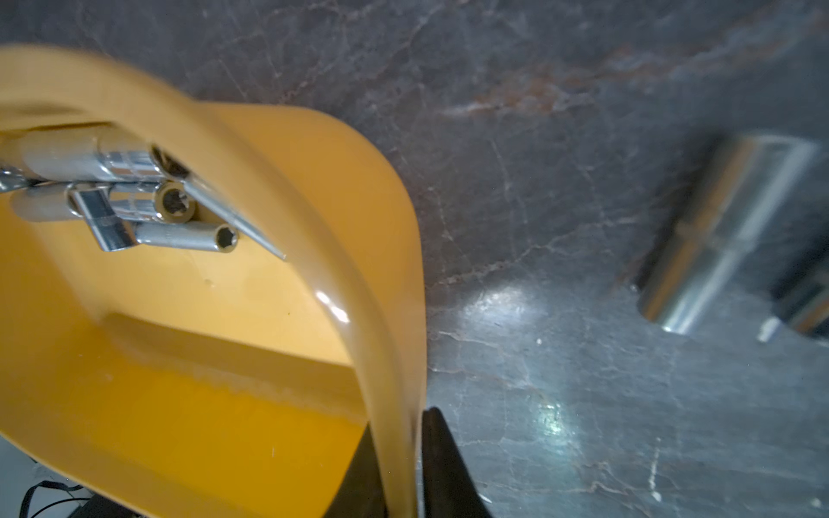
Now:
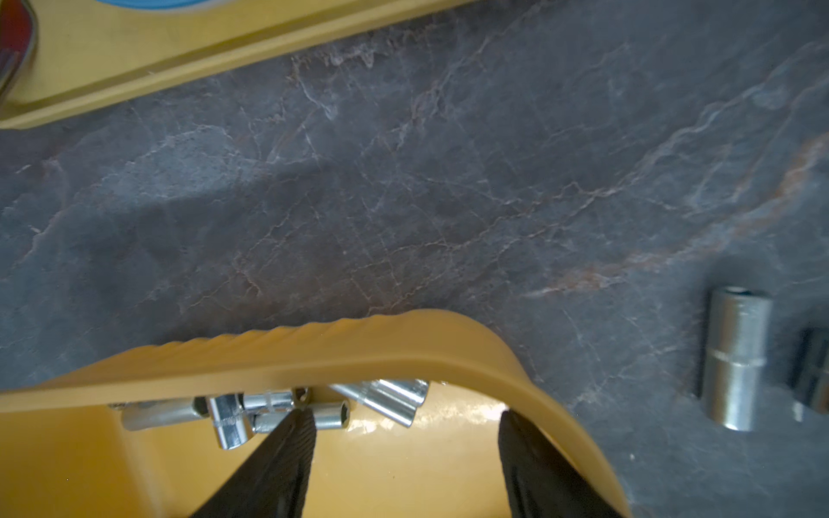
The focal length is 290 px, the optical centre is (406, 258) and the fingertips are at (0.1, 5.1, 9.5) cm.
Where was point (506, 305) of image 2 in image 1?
[416, 125]
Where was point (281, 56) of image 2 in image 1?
out of view
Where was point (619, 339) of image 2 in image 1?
[560, 197]
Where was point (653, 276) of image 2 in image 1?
[640, 98]
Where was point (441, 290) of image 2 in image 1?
[332, 90]
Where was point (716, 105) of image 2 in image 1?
out of view
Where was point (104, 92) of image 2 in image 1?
out of view
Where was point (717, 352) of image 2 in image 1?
[690, 229]
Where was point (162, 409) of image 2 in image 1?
[44, 202]
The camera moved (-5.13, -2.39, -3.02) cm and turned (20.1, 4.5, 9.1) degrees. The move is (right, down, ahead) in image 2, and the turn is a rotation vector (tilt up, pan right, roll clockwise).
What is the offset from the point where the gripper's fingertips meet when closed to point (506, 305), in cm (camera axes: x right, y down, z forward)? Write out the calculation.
Same point in image 1: (416, 125)
Lens distortion: small
Corrected for the turn = (416, 125) rotated by (-20.1, -4.5, -9.1) degrees = (382, 236)
Parallax in x = 382 - 506 = -124 px
Pixels from centre = 382 - 406 = -24 px
Depth = (focal length * move right - pixels from centre * move ahead) / parallax = (290 * (-5.13) - (-24) * (-3.02)) / (-124) = (-1487.7 - 72.48) / (-124) = -1560.18 / (-124) = 12.6 cm
Right of the camera: about 4.4 cm
Down from the camera: about 1.9 cm
From the fingertips = (right, down, depth) - fingertips = (4.4, 1.9, 12.6) - (0.1, 5.1, 9.5) = (4.3, -3.2, 3.1) cm
Would the fingertips close on that exact spot? no
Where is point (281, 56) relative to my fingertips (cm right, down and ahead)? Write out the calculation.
Same point in image 1: out of view, so can't triangulate
Depth: about 12.4 cm
Right of the camera: about -5.3 cm
Down from the camera: about -8.1 cm
From the fingertips = (right, down, depth) - fingertips = (-5.3, -8.1, 12.4) - (0.1, 5.1, 9.5) = (-5.4, -13.2, 2.9) cm
Would the fingertips close on that exact spot? no
